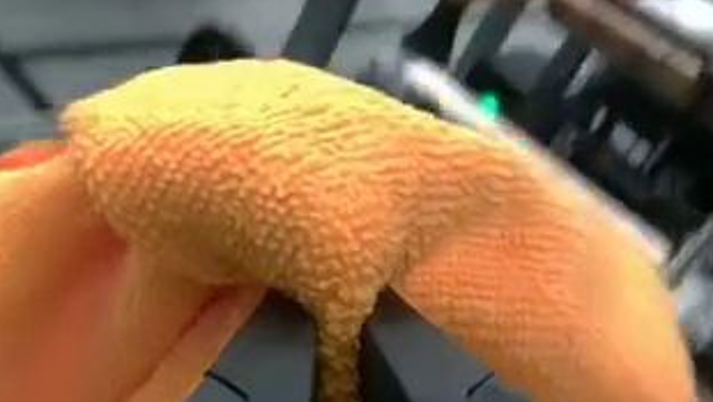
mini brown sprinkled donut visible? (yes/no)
no

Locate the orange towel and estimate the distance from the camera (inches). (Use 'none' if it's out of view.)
<330, 251>, 3.6 inches

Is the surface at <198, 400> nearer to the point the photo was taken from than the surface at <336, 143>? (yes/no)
yes

